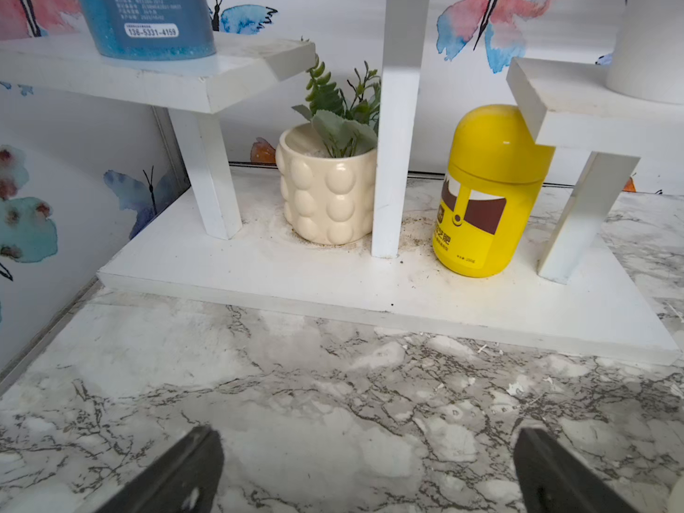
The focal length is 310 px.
Q: Could you tell me how far apart the surface at (x=133, y=152) and the surface at (x=573, y=270) really are?
A: 498 millimetres
Q: In this photo, does the surface at (x=133, y=152) lie less than 200 millimetres from the point the shot was taken from? (yes/no)
A: no
Q: How far away does the surface at (x=474, y=297) sit from the point where this was shot?
A: 252 millimetres
Q: What is the distance between the camera and the surface at (x=494, y=318)?
A: 237 millimetres
Q: hey which is further back, the surface at (x=145, y=169) or the surface at (x=511, y=185)
A: the surface at (x=145, y=169)
